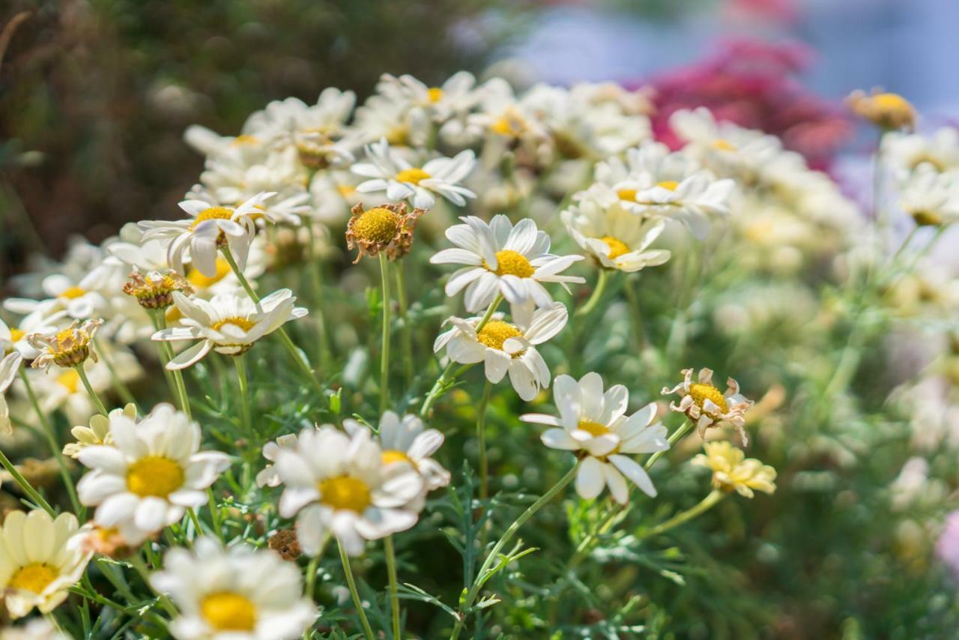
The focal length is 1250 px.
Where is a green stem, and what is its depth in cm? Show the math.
Position in the image: (52, 447)
Edge pixels: (21, 368), (81, 515)
Apparent span = sqrt((81 - 21)**2 + (515 - 368)**2) = 159 px
Actual span ~ 4.7 cm
Distance from the camera = focal length * actual span / apparent span = 1250 * 4.7 / 159 = 36.9 cm
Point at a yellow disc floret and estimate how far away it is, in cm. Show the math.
Position in the image: (154, 477)
Edge pixels: (126, 478), (183, 475)
Apparent span = sqrt((183 - 126)**2 + (478 - 475)**2) = 57 px
Actual span ~ 1.3 cm
Distance from the camera = focal length * actual span / apparent span = 1250 * 1.3 / 57 = 28.5 cm
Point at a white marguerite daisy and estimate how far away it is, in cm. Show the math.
Position in the image: (228, 324)
Edge pixels: (154, 339), (304, 308)
Apparent span = sqrt((304 - 154)**2 + (339 - 308)**2) = 153 px
Actual span ~ 4.1 cm
Distance from the camera = focal length * actual span / apparent span = 1250 * 4.1 / 153 = 33.5 cm
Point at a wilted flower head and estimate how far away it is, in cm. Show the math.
Position in the image: (736, 469)
Edge pixels: (701, 453), (775, 488)
Apparent span = sqrt((775 - 701)**2 + (488 - 453)**2) = 82 px
Actual span ~ 2.4 cm
Distance from the camera = focal length * actual span / apparent span = 1250 * 2.4 / 82 = 36.6 cm
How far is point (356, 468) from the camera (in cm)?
28.7
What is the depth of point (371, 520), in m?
0.282
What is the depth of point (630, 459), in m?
0.318
